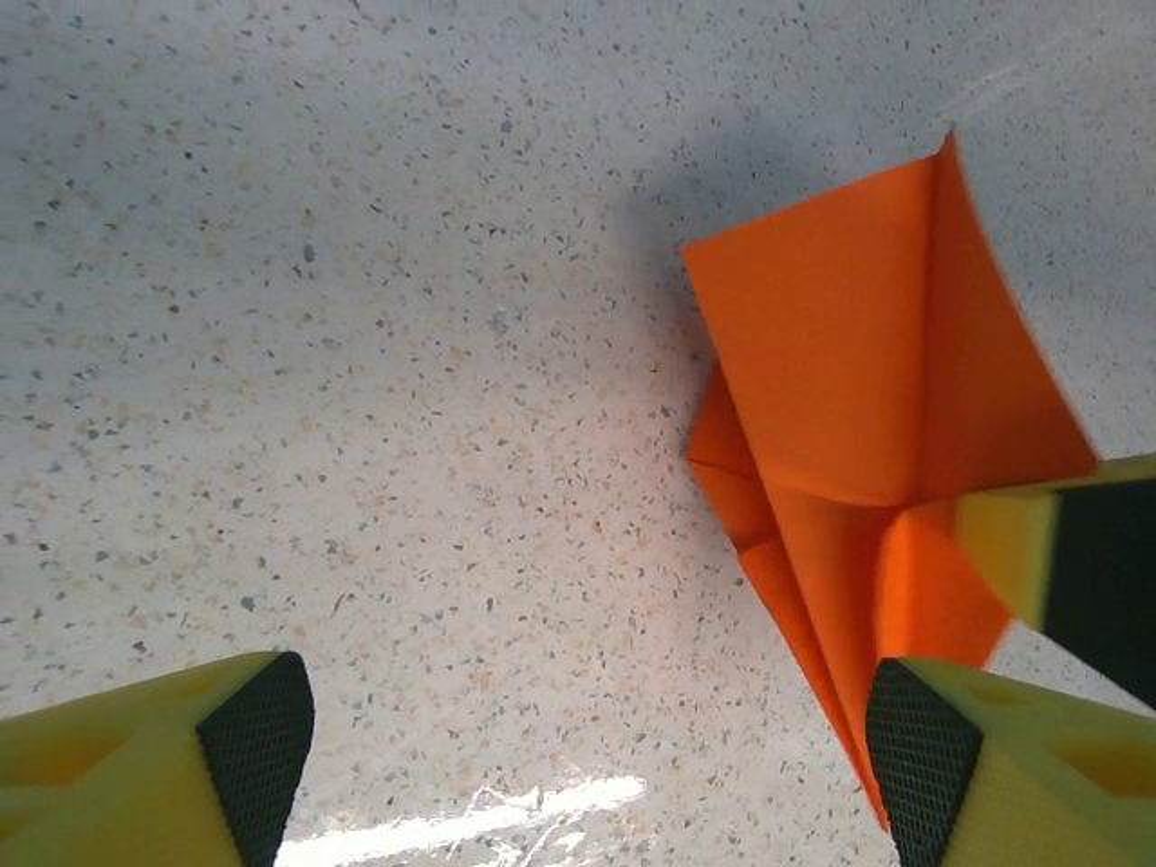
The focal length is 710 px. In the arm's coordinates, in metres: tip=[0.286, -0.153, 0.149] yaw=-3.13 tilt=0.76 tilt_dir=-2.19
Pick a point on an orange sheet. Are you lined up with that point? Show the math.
Orange sheet: pixel (880, 389)
Spot straight below the gripper: (369, 590)
Offset right in the picture ≈ 0.138 m
Offset up in the picture ≈ 0.061 m
Picture right, in the arm's axes = (cos(yaw), sin(yaw)) = (cos(-3.13), sin(-3.13)) = (-1.000, -0.012)
Picture up, in the arm's axes = (-sin(yaw), cos(yaw)) = (0.012, -1.000)
Move = offset right * picture right + offset up * picture up = 0.138 * (-1.000, -0.012) + 0.061 * (0.012, -1.000) = (-0.137, -0.063) m
New position = tip + move = (0.286, -0.153) + (-0.137, -0.063) = (0.149, -0.216) m
Length of the move = sqrt((-0.137)^2 + (-0.063)^2) = 0.151 m
Lined up (within 0.02 m)? 0.151 >= 0.02, so no
